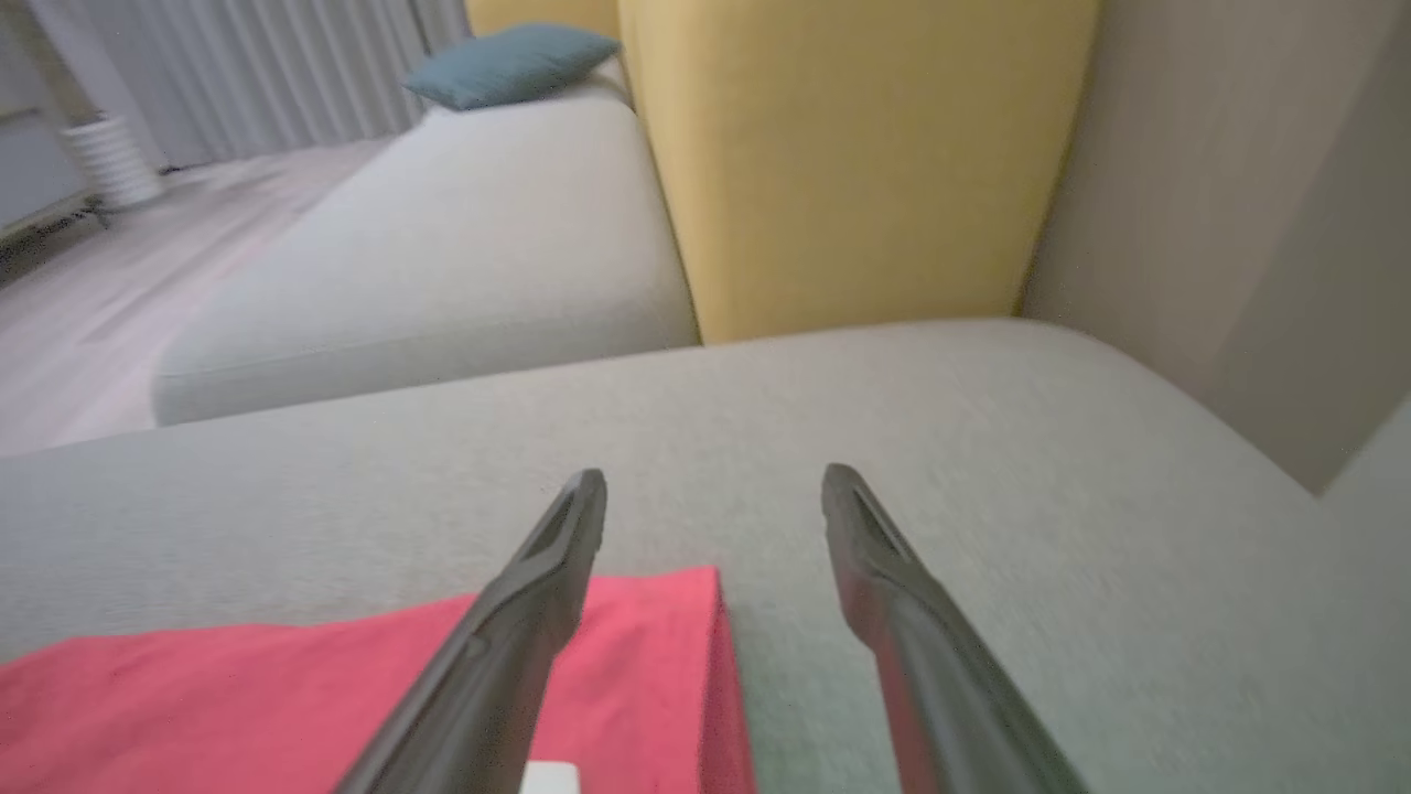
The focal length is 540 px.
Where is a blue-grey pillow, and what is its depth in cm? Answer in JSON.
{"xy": [507, 67], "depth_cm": 132.3}
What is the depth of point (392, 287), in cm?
54.5
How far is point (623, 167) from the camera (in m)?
0.838
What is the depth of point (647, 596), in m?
0.186
